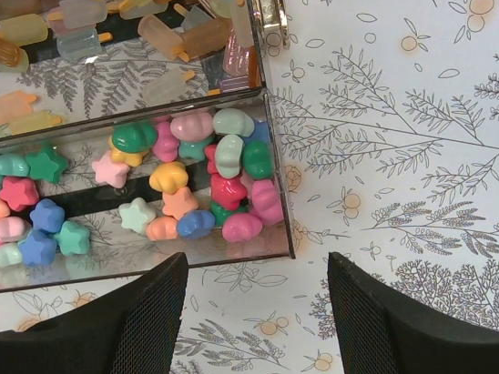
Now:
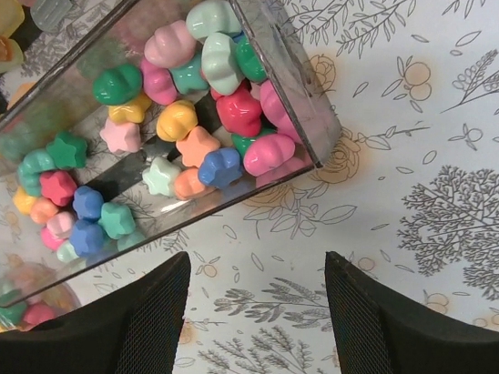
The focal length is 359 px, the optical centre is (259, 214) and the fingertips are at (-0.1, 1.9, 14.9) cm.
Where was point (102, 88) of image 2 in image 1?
[122, 136]
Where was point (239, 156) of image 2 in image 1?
[215, 220]
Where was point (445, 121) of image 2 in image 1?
[361, 236]
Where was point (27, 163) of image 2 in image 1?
out of view
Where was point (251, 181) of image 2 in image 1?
[217, 241]
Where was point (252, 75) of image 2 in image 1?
[252, 172]
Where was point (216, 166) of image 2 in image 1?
[196, 225]
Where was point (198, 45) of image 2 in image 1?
[213, 134]
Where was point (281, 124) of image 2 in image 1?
[264, 213]
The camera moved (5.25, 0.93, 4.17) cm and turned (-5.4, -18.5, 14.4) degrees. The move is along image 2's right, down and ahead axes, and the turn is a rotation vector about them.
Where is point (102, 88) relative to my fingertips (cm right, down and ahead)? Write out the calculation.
In image 1: (122, 136)
Lens distortion: small
Corrected for the turn = (122, 136) rotated by (5.4, 18.5, -14.4) degrees = (223, 128)
Disparity in x = 223 − 102 = 121 px
Pixels from centre = 223 − 259 = -36 px
Depth = (focal length × move right − pixels from centre × move ahead) / disparity = (359 × 5.25 − (-36) × 4.17) / 121 = (1884.75 − (-150.12)) / 121 = 2034.87 / 121 = 16.8 cm
Right of the camera = (x − centre x) × depth / focal length = (102 − 259) × 16.8 / 359 = -7.3 cm
Down from the camera = (y − centre y) × depth / focal length = (88 − 214) × 16.8 / 359 = -5.9 cm
Offset = (right, down, depth) − fingertips = (-7.3, -5.9, 16.8) − (-0.1, 1.9, 14.9) = (-7.2, -7.8, 1.9) cm
If I closed now, would that point be between the fingertips? no
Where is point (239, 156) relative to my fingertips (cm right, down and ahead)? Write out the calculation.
In image 1: (215, 220)
Lens distortion: small
Corrected for the turn = (215, 220) rotated by (5.4, 18.5, -14.4) degrees = (330, 182)
Disparity in x = 330 − 239 = 91 px
Pixels from centre = 330 − 259 = 71 px
Depth = (focal length × move right − pixels from centre × move ahead) / disparity = (359 × 5.25 − 71 × 4.17) / 91 = (1884.75 − 296.07) / 91 = 1588.68 / 91 = 17.5 cm
Right of the camera = (x − centre x) × depth / focal length = (239 − 259) × 17.5 / 359 = -1.0 cm
Down from the camera = (y − centre y) × depth / focal length = (156 − 214) × 17.5 / 359 = -2.8 cm
Offset = (right, down, depth) − fingertips = (-1.0, -2.8, 17.5) − (-0.1, 1.9, 14.9) = (-0.9, -4.7, 2.6) cm
If I closed now, would that point be between the fingertips? no
